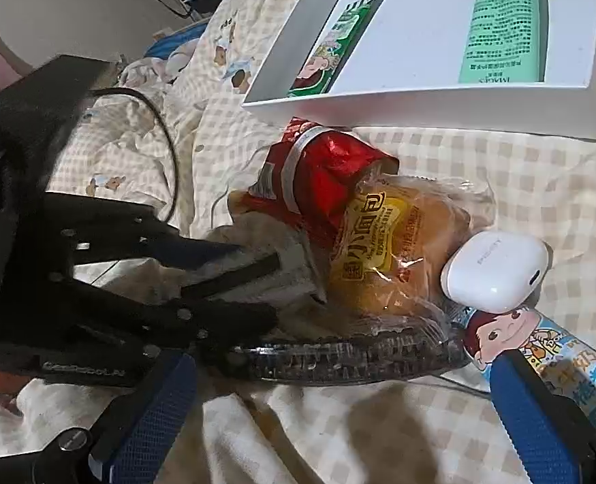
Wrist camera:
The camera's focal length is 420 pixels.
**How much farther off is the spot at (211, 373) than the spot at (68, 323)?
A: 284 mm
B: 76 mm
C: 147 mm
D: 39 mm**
D: 39 mm

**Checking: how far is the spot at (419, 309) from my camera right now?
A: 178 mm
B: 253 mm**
A: 178 mm

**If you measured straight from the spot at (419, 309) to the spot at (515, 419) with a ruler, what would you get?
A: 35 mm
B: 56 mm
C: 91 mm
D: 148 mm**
C: 91 mm

